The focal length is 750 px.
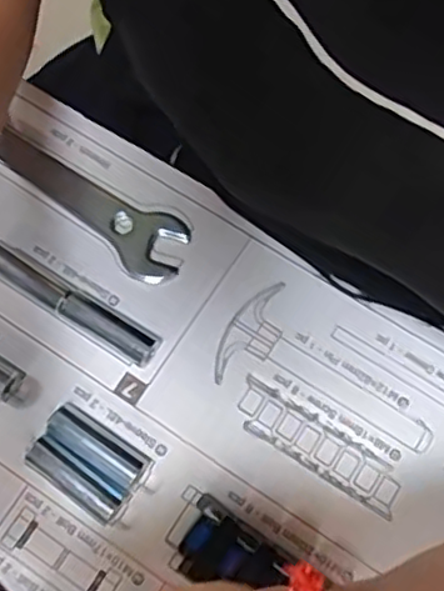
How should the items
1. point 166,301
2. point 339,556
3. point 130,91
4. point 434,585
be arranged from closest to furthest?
point 434,585 → point 339,556 → point 166,301 → point 130,91

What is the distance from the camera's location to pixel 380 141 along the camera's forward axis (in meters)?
0.21

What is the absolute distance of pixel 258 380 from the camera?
360 millimetres

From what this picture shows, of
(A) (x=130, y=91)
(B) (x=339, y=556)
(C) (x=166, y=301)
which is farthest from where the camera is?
(A) (x=130, y=91)

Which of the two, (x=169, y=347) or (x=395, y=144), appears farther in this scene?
(x=169, y=347)

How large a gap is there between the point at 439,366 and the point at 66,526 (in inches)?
7.39

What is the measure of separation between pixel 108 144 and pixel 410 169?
0.719ft

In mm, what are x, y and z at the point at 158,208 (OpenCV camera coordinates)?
(-33, -45, 384)

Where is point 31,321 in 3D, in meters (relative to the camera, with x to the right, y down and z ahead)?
(-0.091, 0.013, 0.359)

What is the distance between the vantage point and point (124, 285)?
0.37 meters

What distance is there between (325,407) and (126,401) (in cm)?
9.4

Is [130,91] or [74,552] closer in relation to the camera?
[74,552]

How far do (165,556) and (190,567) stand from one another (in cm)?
1.4

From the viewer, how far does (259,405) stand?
356 mm

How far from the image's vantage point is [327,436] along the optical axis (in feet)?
1.15

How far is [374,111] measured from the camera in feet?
0.69

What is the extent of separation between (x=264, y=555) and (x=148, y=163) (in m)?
0.20

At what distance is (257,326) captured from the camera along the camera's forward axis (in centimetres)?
36.7

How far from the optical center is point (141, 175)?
39.1 centimetres

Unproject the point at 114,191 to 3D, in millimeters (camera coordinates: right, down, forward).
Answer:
(-56, -54, 394)

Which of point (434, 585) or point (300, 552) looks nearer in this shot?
point (434, 585)

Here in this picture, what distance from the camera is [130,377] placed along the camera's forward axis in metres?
0.36

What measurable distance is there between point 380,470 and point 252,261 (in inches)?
4.56
